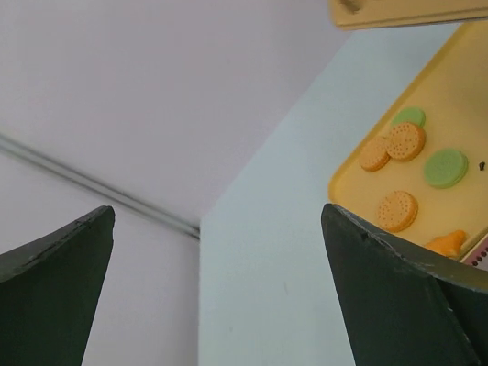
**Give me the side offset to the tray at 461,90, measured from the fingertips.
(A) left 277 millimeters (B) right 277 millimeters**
B

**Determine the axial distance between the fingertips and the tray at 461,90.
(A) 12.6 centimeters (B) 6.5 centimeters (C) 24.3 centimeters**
C

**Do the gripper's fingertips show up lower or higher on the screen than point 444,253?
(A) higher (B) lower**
A

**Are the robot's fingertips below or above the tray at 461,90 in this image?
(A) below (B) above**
A

